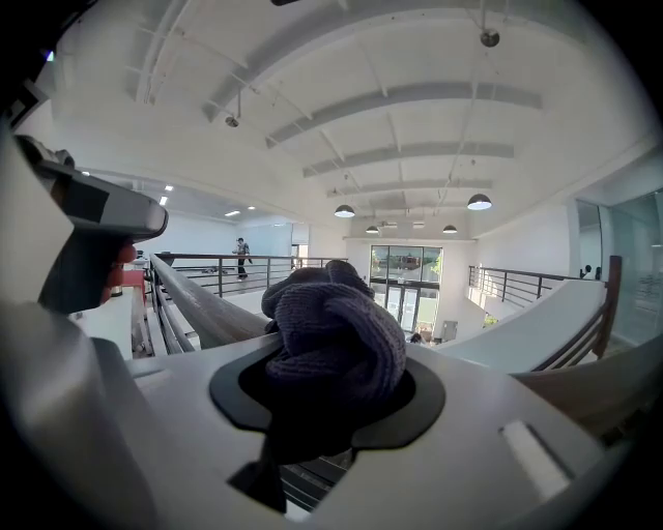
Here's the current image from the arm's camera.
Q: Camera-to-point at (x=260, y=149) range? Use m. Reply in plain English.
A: The estimated depth of the point at (x=260, y=149) from the camera is 2.32 m.
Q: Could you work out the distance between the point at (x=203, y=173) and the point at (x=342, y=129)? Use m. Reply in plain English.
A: The Euclidean distance from the point at (x=203, y=173) to the point at (x=342, y=129) measures 2.22 m.
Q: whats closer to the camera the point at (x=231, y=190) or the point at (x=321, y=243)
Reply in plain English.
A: Of the point at (x=231, y=190) and the point at (x=321, y=243), the shallower in depth is the point at (x=231, y=190).
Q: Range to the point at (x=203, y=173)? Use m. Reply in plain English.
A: Looking through the camera, the point at (x=203, y=173) is about 1.69 m away.
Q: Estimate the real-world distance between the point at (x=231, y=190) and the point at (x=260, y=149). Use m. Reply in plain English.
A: The actual distance between the point at (x=231, y=190) and the point at (x=260, y=149) is close to 0.96 m.
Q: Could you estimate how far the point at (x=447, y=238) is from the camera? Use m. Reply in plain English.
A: The depth of the point at (x=447, y=238) is 4.20 m.
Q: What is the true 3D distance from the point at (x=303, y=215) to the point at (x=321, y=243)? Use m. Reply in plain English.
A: The Euclidean distance from the point at (x=303, y=215) to the point at (x=321, y=243) measures 1.19 m.
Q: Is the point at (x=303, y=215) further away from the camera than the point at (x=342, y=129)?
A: yes
